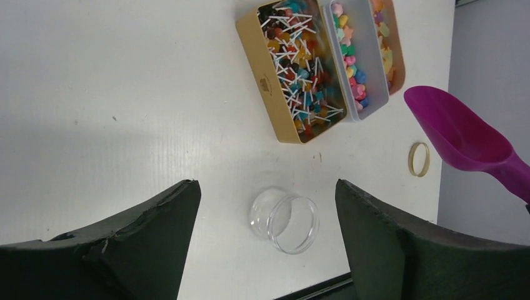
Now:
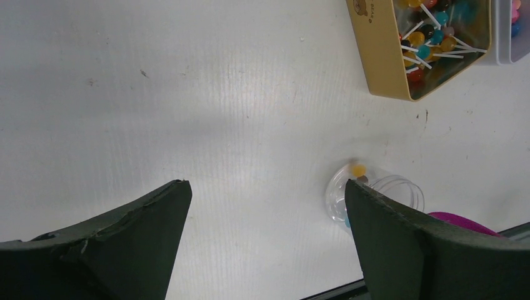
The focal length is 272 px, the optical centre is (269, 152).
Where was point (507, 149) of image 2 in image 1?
[386, 184]
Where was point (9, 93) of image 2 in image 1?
[14, 126]
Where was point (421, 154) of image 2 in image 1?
[321, 185]
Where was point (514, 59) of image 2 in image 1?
[361, 117]
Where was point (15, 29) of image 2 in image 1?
[30, 86]
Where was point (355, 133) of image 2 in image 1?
[268, 167]
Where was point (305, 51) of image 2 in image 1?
[228, 109]
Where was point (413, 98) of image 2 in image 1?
[303, 142]
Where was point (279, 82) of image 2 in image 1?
[210, 128]
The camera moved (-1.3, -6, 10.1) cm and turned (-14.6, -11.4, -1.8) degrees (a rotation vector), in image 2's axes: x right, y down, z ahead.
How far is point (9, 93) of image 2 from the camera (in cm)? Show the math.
Same point in image 1: (14, 126)
Lens distortion: small
Without the rotation = (14, 126) rotated by (14.6, 11.4, 1.8) degrees = (92, 55)
Disparity in x = 92 - 9 = 83 px
Pixels from centre = 92 - 269 = -177 px
Depth = (focal length · move right - pixels from centre · move ahead) / disparity = (272 · (-1.3) - (-177) · 10.1) / 83 = (-353.6 - (-1787.7)) / 83 = 1434.1 / 83 = 17.3 cm
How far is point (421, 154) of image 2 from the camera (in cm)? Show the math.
Same point in image 1: (321, 185)
Lens distortion: small
Without the rotation = (321, 185) rotated by (14.6, 11.4, 1.8) degrees = (380, 118)
Disparity in x = 380 - 421 = -41 px
Pixels from centre = 380 - 269 = 111 px
Depth = (focal length · move right - pixels from centre · move ahead) / disparity = (272 · (-1.3) - 111 · 10.1) / (-41) = (-353.6 - 1121.1) / (-41) = -1474.7 / (-41) = 36.0 cm
